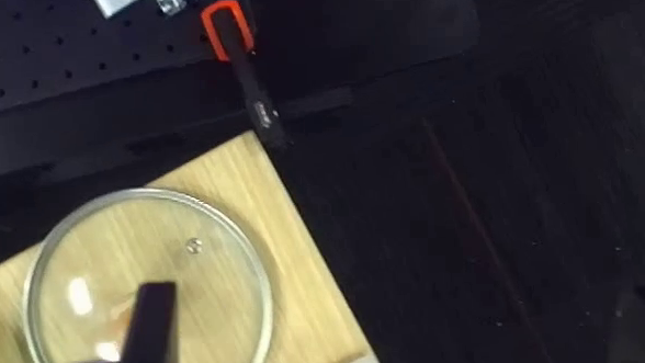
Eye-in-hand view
### Is distance camera to the spot at pixel column 633, row 270 smaller than 6.1 feet? Format: JSON
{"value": true}

### I want the one farther from the camera, the spot at pixel column 640, row 89 or the spot at pixel column 260, row 50. Format: JSON
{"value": "spot at pixel column 640, row 89"}

### Next: the spot at pixel column 347, row 16 or the spot at pixel column 431, row 332, which is closer to the camera? Format: JSON
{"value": "spot at pixel column 347, row 16"}

### What's the camera's distance to the spot at pixel column 380, row 115? (Unit: feet) No need to be exact. Format: JSON
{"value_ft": 4}

### Length of the straight line joining the spot at pixel column 431, row 332 and the spot at pixel column 347, row 16? (Unit: feet) No need to be exact. Format: JSON
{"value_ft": 3}

